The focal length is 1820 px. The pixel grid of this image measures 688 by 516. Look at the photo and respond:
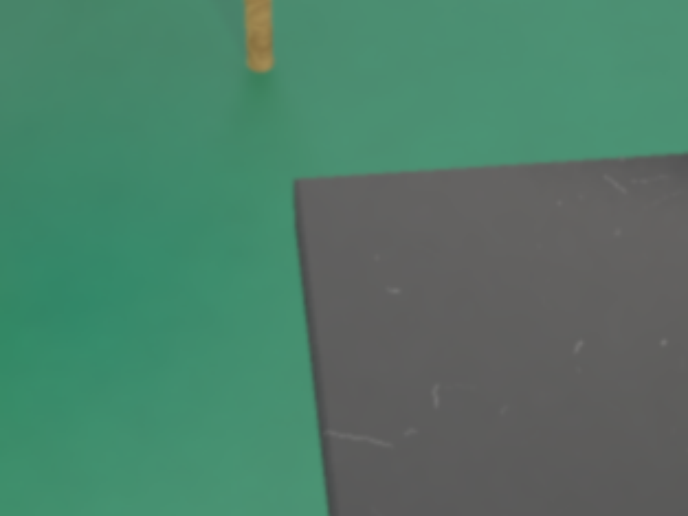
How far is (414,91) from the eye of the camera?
6.363 ft

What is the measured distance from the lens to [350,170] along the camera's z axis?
6.080 feet

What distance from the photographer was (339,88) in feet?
6.370

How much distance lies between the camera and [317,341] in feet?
2.313
